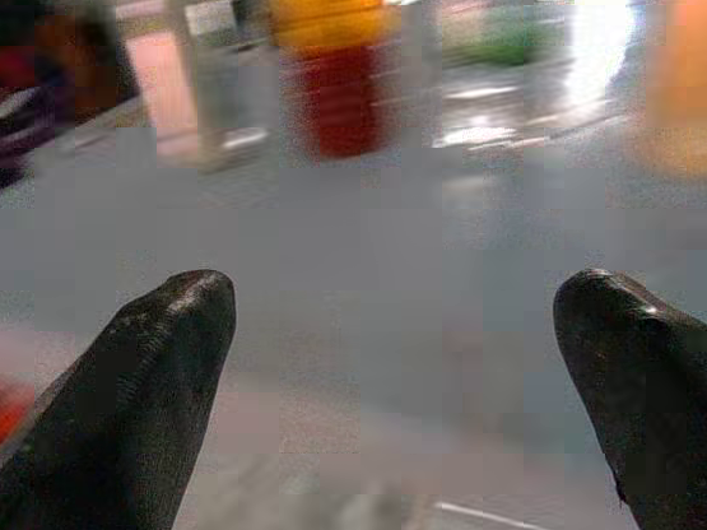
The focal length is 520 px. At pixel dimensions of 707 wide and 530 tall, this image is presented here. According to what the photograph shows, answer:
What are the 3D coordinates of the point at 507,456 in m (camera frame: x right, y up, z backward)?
(0.047, -0.058, -0.155)

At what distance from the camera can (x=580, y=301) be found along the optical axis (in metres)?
0.09

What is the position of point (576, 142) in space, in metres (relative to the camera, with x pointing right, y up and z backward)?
(0.135, 0.074, -0.312)

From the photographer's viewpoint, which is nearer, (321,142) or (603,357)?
(603,357)

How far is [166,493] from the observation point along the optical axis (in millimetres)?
71

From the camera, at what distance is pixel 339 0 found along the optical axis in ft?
0.89

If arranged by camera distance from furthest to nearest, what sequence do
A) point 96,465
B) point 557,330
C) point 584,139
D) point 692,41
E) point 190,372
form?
point 584,139
point 692,41
point 557,330
point 190,372
point 96,465

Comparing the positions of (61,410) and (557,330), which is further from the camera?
(557,330)

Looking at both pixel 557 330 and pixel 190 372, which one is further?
pixel 557 330

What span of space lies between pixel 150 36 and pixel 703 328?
0.29 metres

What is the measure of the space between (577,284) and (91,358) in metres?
0.08

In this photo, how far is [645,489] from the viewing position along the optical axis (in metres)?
0.07

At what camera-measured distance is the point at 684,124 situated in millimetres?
235

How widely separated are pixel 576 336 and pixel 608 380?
1.2 cm

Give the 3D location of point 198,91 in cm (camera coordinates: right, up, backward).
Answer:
(-9.0, 10.1, -30.5)

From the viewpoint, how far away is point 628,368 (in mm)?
75

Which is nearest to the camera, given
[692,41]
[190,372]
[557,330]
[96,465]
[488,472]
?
[96,465]

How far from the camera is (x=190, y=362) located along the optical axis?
79mm

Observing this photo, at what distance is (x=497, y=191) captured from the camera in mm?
278

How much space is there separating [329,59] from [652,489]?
0.871 feet

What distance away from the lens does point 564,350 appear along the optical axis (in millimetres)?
100

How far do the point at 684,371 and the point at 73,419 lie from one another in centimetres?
7.4
